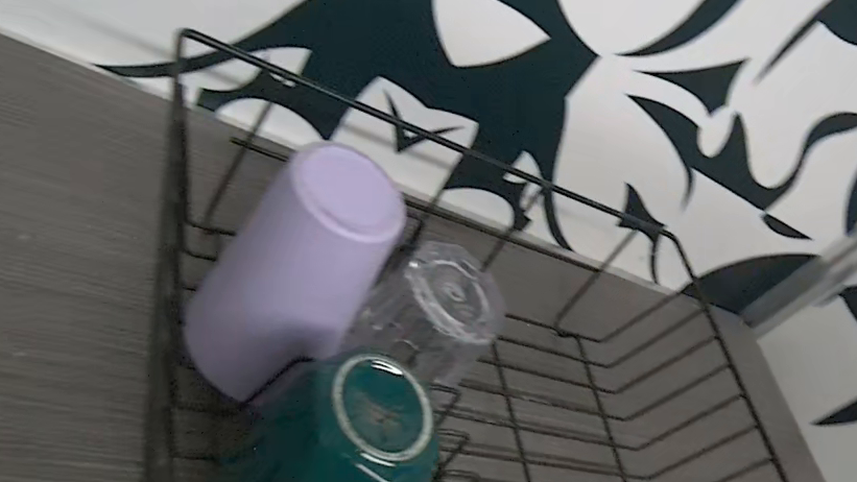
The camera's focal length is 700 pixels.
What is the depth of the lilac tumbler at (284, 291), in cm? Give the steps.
Actual size ≈ 14.6 cm
Opposite edges: (220, 390), (370, 161)
Size in the image = √((370 - 220)² + (390 - 161)²) = 274 px
Depth = focal length × actual size / size in the image = 700 × 14.6 / 274 = 37.3 cm
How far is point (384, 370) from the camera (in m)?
0.307
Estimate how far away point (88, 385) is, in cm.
37.5
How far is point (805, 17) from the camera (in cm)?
63.3
